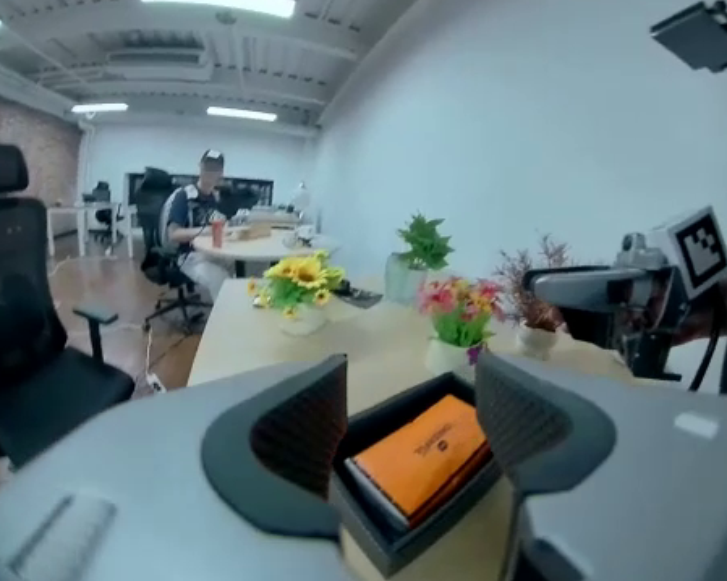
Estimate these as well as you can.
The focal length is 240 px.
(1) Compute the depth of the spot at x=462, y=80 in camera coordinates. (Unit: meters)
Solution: Its depth is about 0.996 meters.
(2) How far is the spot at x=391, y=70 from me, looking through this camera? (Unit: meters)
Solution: Roughly 1.682 meters from the viewpoint.
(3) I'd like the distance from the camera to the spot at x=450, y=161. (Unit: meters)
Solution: 1.211 meters or so.
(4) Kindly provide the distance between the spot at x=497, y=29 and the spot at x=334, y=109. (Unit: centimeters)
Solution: Somewhere around 317.2 centimeters.
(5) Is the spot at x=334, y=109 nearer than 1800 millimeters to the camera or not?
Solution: no
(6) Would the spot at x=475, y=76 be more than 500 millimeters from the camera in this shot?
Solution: yes
